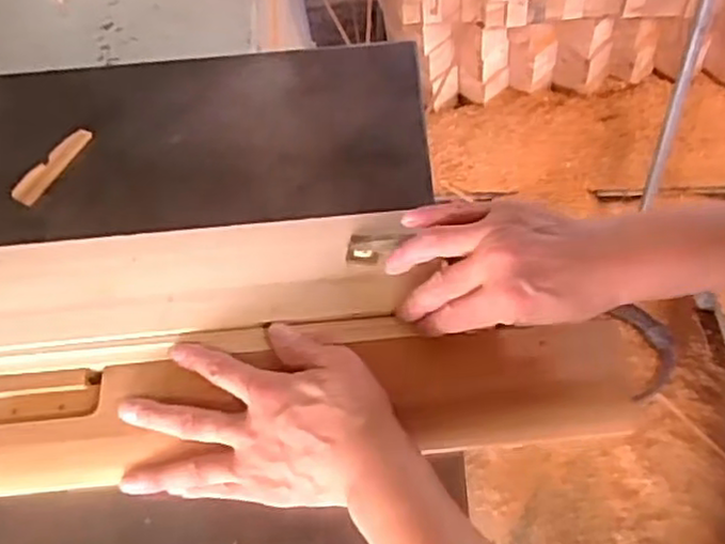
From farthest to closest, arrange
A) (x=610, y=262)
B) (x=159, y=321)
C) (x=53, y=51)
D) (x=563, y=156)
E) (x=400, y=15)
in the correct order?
(x=563, y=156) > (x=400, y=15) > (x=53, y=51) > (x=159, y=321) > (x=610, y=262)

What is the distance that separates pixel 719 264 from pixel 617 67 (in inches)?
40.41

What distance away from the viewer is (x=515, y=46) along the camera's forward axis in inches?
51.74

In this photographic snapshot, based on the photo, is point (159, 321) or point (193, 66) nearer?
point (159, 321)

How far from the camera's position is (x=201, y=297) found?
0.535 m

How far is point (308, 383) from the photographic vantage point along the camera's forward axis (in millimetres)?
472

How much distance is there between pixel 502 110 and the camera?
1.409 meters

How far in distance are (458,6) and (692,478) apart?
3.144ft

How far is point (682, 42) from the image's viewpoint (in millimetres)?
1263

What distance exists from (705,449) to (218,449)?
44.84 inches

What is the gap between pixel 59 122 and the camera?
657mm

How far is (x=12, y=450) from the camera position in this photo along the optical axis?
0.522 meters

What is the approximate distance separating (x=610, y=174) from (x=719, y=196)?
26.4cm

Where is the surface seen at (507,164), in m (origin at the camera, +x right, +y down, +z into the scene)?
(0.286, -0.212, 1.406)

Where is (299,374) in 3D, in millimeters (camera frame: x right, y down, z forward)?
(-39, 65, 475)

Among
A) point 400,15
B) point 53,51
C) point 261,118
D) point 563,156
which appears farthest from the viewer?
point 563,156

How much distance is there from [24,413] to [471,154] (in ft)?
3.376

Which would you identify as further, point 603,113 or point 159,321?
point 603,113

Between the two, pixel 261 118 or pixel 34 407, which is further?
pixel 261 118

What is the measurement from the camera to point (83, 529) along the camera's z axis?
514 millimetres

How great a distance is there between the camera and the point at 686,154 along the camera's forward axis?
1311mm

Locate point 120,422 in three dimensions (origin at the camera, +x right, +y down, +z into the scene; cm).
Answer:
(-15.9, 10.1, 51.6)

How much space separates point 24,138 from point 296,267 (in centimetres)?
27.6
